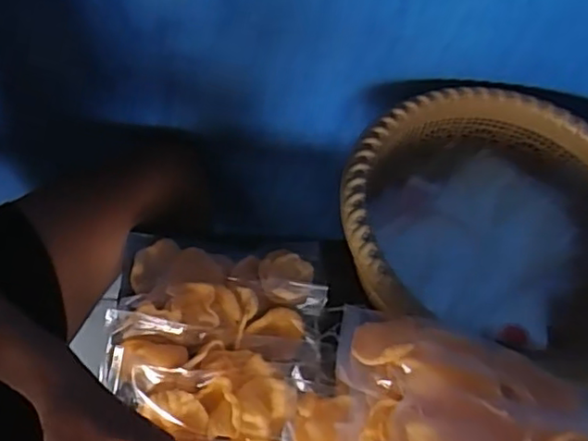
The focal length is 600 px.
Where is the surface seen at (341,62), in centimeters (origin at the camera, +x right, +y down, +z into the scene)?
(3.9, -14.9, 57.8)

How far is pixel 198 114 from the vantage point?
2.086 ft

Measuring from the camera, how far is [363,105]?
2.082 feet

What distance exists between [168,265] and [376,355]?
0.734 feet

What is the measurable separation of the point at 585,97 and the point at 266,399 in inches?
16.08

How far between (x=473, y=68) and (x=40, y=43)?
0.404 m

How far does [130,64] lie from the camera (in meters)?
0.560

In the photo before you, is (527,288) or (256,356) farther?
(527,288)

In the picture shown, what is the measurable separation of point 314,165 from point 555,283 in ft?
0.872

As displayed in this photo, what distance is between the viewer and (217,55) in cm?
55.8

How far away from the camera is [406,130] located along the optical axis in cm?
57.8

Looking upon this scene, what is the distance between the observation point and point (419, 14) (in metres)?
0.530

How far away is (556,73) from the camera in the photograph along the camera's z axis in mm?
602

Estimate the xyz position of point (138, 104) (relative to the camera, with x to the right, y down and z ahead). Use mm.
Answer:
(-167, -125, 615)

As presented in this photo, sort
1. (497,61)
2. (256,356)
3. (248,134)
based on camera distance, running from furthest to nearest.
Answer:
(248,134)
(497,61)
(256,356)

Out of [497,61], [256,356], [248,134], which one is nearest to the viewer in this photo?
[256,356]

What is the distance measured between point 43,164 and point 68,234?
0.170 m

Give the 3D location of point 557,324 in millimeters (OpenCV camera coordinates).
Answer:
(221, 90, 594)

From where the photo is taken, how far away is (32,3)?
0.475 m

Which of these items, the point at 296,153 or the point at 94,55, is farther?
the point at 296,153

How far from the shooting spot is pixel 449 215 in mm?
637

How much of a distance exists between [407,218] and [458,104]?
0.390 ft

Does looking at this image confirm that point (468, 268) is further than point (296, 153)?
No
